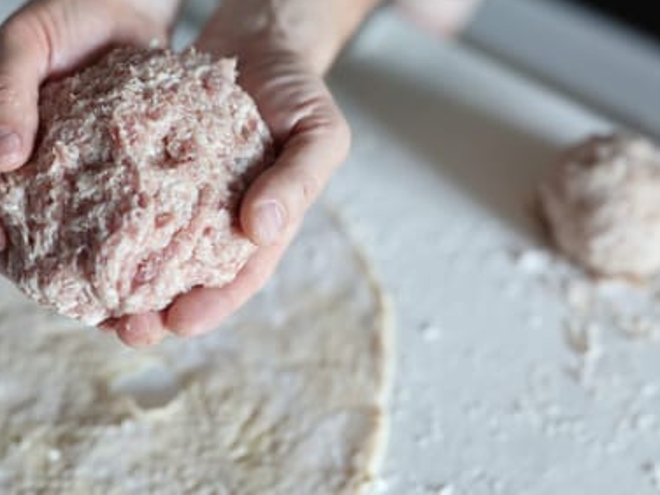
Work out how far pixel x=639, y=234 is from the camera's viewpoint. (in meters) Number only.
0.678
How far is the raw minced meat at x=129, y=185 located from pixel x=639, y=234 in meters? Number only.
0.275
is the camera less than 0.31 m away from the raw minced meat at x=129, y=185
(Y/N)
N
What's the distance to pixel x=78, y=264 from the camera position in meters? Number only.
0.549
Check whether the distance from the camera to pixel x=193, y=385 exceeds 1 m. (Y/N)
N
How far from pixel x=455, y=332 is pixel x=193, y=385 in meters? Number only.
0.130
